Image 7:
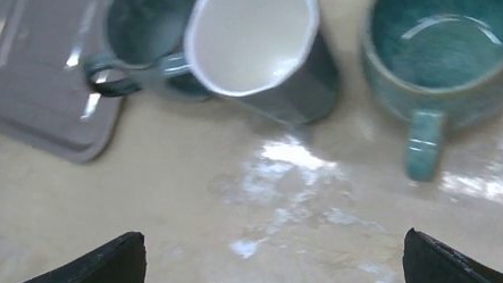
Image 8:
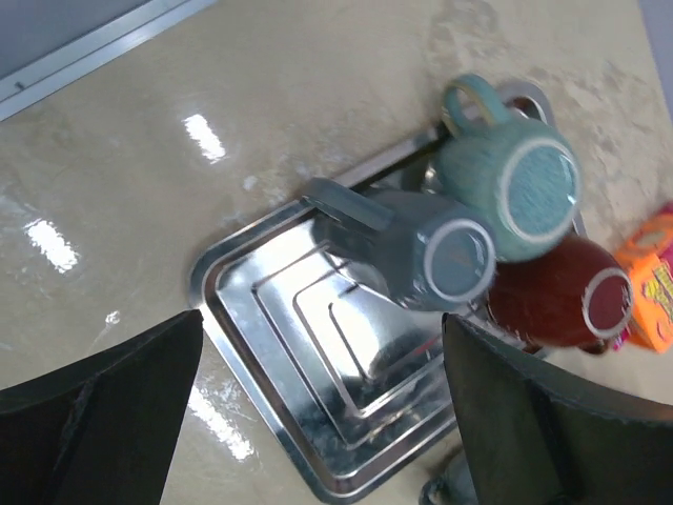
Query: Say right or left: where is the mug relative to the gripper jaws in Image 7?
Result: Right
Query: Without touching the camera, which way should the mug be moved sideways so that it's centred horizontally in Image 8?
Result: Left
